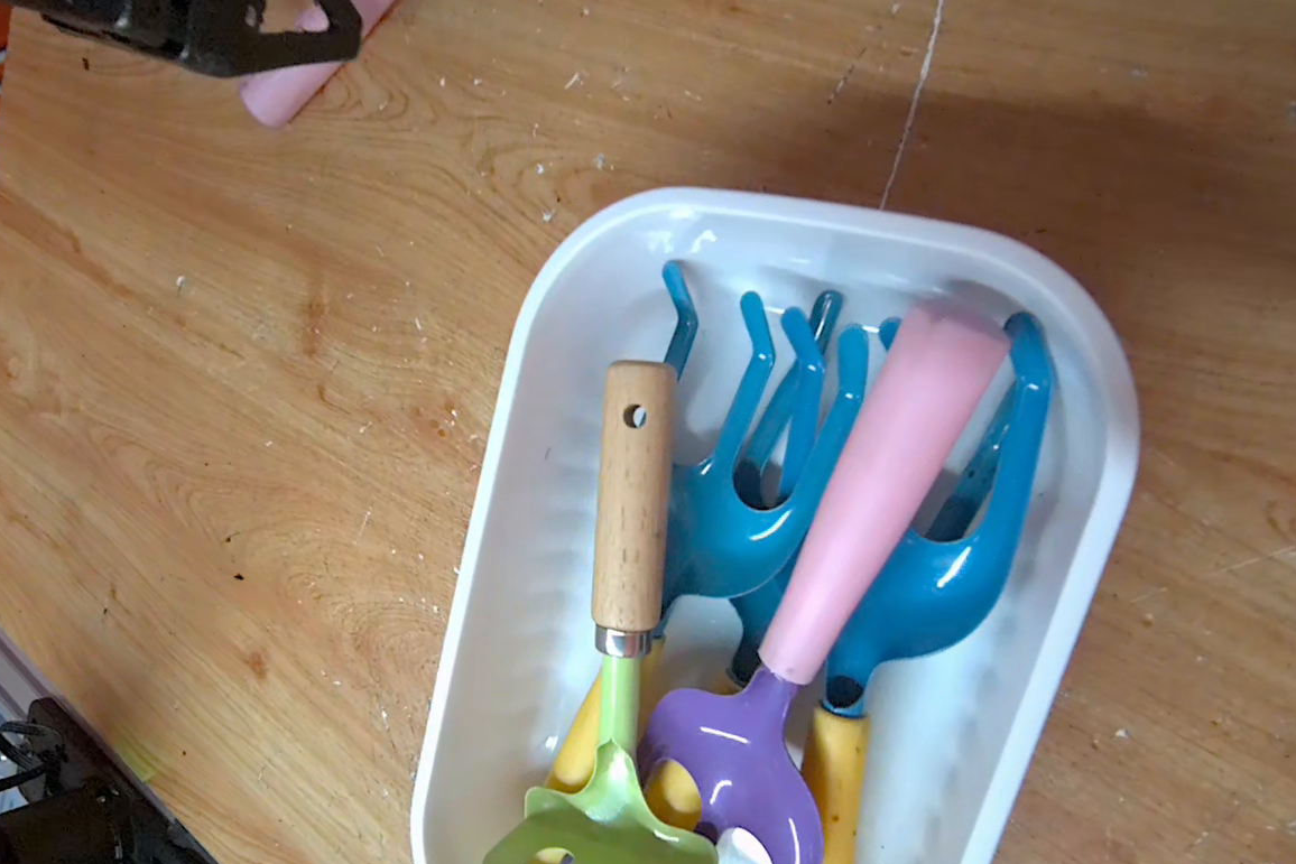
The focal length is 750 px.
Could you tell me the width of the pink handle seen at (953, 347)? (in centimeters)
about 2.4 cm
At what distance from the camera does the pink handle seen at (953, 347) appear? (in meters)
about 0.185 m
